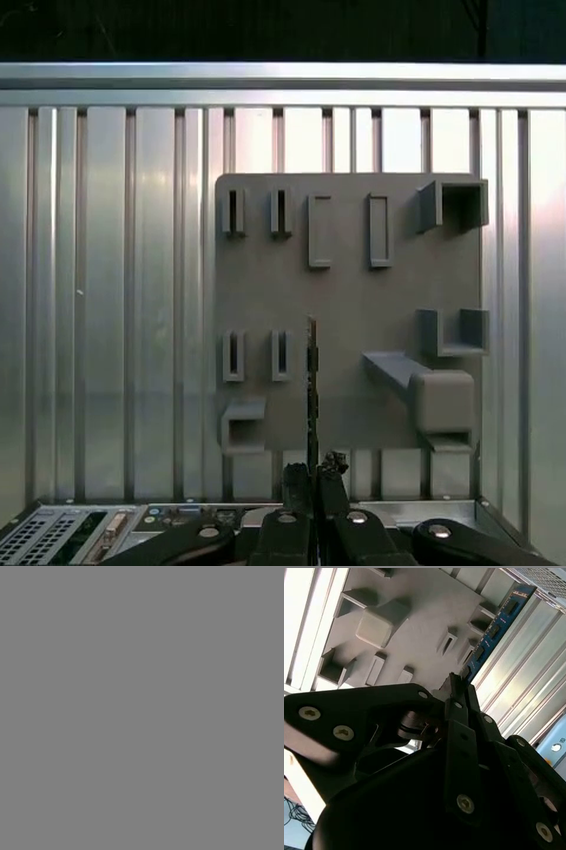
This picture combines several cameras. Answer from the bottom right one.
Input: Which one is closer to the lens, point (x=311, y=692) or point (x=473, y=716), in this image?
(a) point (x=311, y=692)
(b) point (x=473, y=716)
Output: (a) point (x=311, y=692)
Input: Find the depth of the ram at pixel (x=494, y=629).
(a) 149 millimeters
(b) 261 millimeters
(c) 460 millimeters
(d) 84 millimeters
Output: (a) 149 millimeters
Input: How far off is point (x=371, y=783) from whoever took this picture?
(a) 68 millimeters
(b) 129 millimeters
Output: (a) 68 millimeters
Input: How far away from the viewer does point (x=293, y=658) sit?
(a) 381 millimeters
(b) 200 millimeters
Output: (a) 381 millimeters
Input: Which one's further back, point (x=402, y=716) or point (x=463, y=589)?
(a) point (x=402, y=716)
(b) point (x=463, y=589)
Output: (b) point (x=463, y=589)
Input: What is the depth value of point (x=433, y=710)?
(a) 199 millimeters
(b) 337 millimeters
(c) 118 millimeters
Output: (c) 118 millimeters
